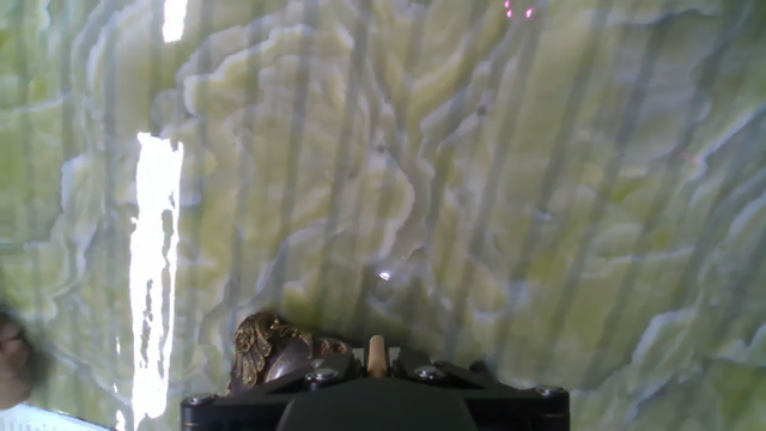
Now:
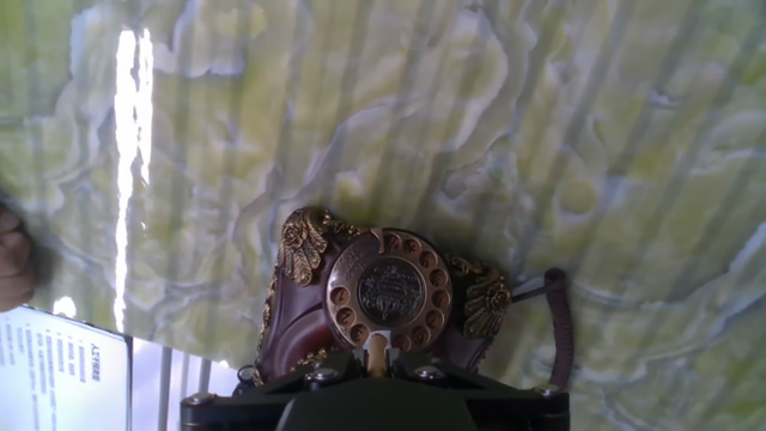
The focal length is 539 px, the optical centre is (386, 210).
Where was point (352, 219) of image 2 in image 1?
[299, 322]
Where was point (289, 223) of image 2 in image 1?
[240, 329]
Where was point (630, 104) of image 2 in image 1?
[519, 221]
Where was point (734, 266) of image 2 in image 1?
[635, 356]
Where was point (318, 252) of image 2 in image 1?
[263, 355]
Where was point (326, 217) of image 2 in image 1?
[274, 321]
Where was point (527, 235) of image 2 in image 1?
[451, 332]
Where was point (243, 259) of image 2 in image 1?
[208, 358]
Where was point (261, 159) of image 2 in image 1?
[219, 273]
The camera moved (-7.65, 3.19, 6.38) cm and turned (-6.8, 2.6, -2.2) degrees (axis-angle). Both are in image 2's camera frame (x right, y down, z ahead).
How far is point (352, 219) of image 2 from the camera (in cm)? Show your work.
In image 1: (299, 322)
Lens distortion: small
With the camera's turn undone = (299, 322) rotated by (6.8, -2.6, 2.2) degrees = (272, 253)
Parallax in x = 272 - 352 = -80 px
Pixels from centre = 272 - 386 = -114 px
Depth = (focal length * move right - pixels from centre * move ahead) / parallax = (539 * (-7.65) - (-114) * 6.38) / (-80) = (-4123.35 - (-727.32)) / (-80) = -3396.03 / (-80) = 42.5 cm
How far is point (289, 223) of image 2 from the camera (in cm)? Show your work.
In image 1: (240, 329)
Lens distortion: small
With the camera's turn undone = (240, 329) rotated by (6.8, -2.6, 2.2) degrees = (213, 258)
Parallax in x = 213 - 289 = -76 px
Pixels from centre = 213 - 386 = -173 px
Depth = (focal length * move right - pixels from centre * move ahead) / parallax = (539 * (-7.65) - (-173) * 6.38) / (-76) = (-4123.35 - (-1103.74)) / (-76) = -3019.61 / (-76) = 39.7 cm
